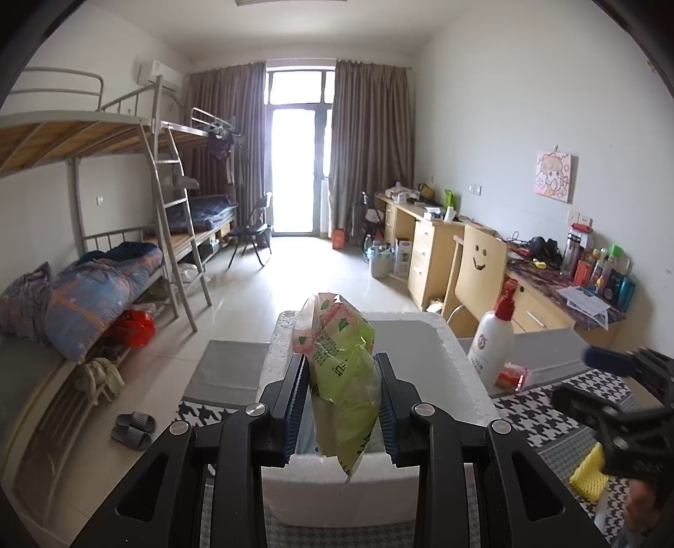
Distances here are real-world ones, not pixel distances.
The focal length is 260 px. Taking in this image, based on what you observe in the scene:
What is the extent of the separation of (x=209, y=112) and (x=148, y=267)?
2.69 meters

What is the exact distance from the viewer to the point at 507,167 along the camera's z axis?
139.4 cm

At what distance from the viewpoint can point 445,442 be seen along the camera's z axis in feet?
0.19

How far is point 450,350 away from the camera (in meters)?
0.21

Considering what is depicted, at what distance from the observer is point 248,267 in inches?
102.15

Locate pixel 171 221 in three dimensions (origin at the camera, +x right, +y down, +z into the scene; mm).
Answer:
(-1819, -780, 2319)

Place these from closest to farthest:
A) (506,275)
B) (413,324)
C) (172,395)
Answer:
1. (413,324)
2. (506,275)
3. (172,395)

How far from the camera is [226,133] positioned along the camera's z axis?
6.932 ft

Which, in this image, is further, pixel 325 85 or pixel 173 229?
pixel 325 85

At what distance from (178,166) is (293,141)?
2107mm

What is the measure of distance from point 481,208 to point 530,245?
2.820 ft

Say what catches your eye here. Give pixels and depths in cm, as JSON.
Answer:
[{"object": "foam box", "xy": [421, 346], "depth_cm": 25.5}]

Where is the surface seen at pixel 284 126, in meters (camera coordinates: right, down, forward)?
(-0.727, -2.261, 2.939)

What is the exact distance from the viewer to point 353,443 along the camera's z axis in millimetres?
92

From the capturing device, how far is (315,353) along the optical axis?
10.7 centimetres

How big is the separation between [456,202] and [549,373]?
221.4 centimetres

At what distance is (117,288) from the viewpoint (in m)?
0.85

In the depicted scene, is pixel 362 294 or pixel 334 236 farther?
pixel 334 236
